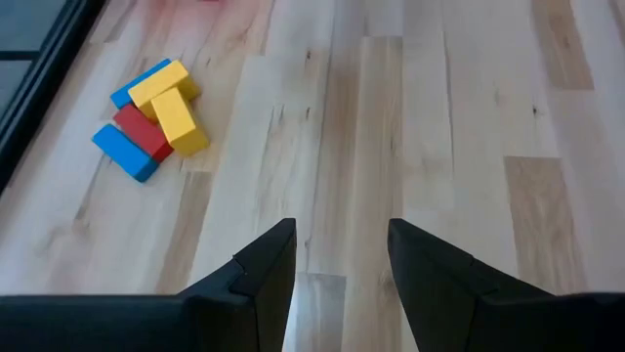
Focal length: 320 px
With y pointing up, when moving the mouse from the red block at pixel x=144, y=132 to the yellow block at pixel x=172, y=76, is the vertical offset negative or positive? positive
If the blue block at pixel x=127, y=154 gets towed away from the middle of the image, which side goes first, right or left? left
